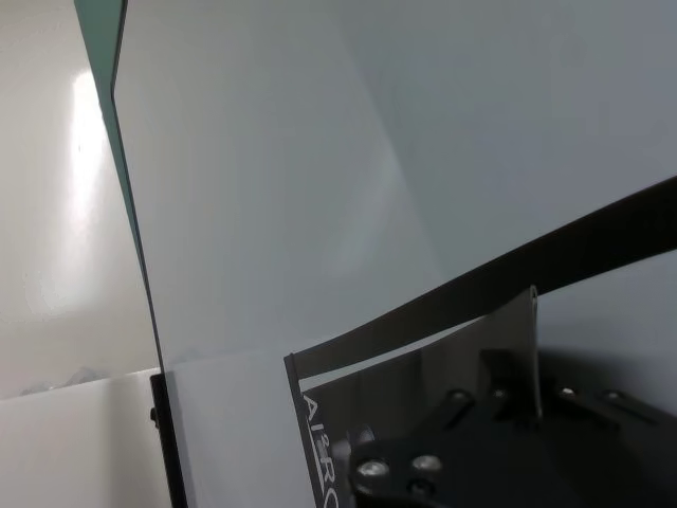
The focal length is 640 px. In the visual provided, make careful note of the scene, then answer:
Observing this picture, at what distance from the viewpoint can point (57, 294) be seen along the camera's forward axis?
116.9 cm

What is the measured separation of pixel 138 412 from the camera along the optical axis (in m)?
0.99

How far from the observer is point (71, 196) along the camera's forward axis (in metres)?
1.28

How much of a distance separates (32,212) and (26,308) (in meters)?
0.21

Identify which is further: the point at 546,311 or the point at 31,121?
the point at 31,121

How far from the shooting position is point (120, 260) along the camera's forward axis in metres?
1.25

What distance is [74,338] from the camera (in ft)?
3.73

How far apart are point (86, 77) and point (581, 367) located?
151.3 cm

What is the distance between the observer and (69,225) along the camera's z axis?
124.9 cm

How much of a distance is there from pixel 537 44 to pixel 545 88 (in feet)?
0.04

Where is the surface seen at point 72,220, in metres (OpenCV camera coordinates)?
(-0.538, -0.082, 1.257)

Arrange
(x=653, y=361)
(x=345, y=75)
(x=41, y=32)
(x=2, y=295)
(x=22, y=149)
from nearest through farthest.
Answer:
(x=653, y=361) < (x=345, y=75) < (x=2, y=295) < (x=22, y=149) < (x=41, y=32)

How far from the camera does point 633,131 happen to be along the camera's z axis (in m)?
0.16

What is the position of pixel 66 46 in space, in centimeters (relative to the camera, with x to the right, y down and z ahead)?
(-65.1, -49.9, 148.8)

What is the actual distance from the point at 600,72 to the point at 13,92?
146.4cm

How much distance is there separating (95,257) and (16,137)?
0.32 meters

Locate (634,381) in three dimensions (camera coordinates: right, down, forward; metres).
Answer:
(0.070, 0.029, 0.158)

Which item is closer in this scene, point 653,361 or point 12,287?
point 653,361

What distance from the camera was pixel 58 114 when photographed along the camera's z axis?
54.35 inches

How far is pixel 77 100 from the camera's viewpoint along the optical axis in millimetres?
1418

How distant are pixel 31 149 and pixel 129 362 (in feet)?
1.67

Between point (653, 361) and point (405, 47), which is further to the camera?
point (405, 47)

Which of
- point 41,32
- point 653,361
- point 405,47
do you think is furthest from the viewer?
point 41,32
